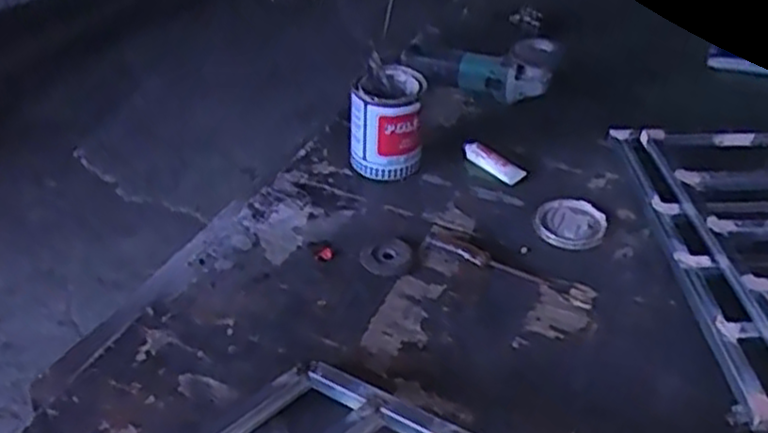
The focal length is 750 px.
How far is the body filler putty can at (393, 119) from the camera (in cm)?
107.3
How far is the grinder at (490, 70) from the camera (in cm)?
124.5
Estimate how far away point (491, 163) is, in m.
1.083
